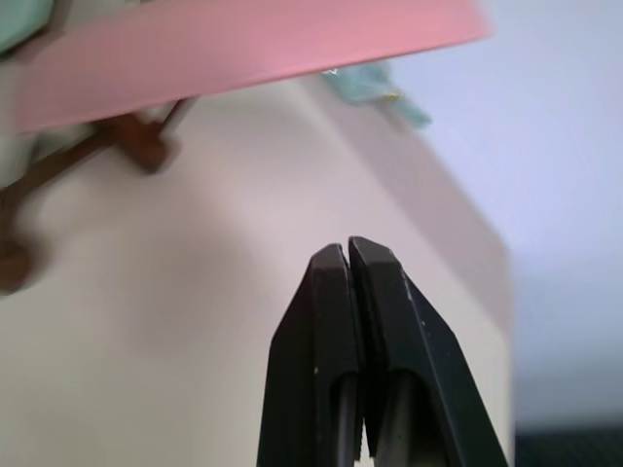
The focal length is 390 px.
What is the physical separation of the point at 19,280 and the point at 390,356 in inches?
7.43

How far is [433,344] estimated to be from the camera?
2.47 inches

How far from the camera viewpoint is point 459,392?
58 mm

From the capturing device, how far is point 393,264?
0.07m

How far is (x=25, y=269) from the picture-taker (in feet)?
0.59

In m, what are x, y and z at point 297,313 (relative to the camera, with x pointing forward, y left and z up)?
(0.070, 0.002, -0.015)

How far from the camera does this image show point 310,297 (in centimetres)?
7.2

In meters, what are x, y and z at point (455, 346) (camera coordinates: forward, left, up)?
(0.064, -0.025, -0.019)

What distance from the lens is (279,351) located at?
0.210 feet

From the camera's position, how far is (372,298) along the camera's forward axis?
0.223 feet

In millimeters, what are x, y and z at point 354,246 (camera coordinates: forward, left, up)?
(85, -11, -3)

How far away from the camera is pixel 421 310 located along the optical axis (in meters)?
0.07

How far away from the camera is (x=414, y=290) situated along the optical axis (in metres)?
0.07
